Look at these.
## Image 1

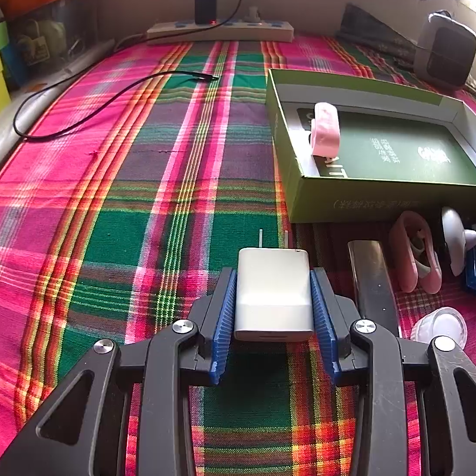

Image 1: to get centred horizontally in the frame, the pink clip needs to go left.
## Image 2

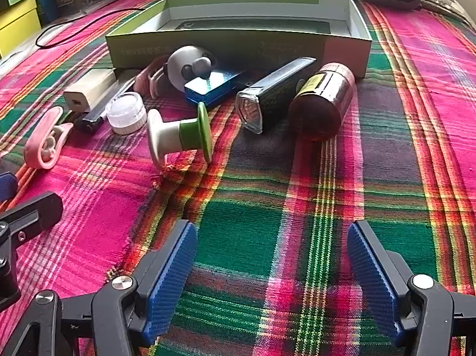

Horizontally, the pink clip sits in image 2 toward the left.
